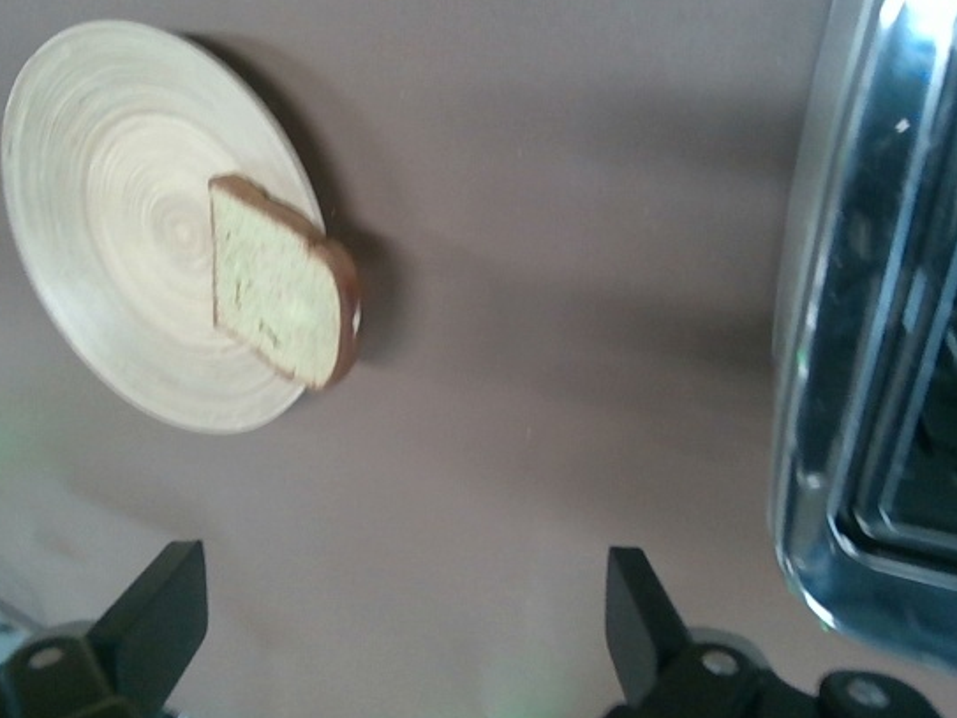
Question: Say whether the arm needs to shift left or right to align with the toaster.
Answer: right

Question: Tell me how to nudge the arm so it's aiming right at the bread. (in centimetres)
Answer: 9.8 centimeters to the left / 4.4 centimeters up

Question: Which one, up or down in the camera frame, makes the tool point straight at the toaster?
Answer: up

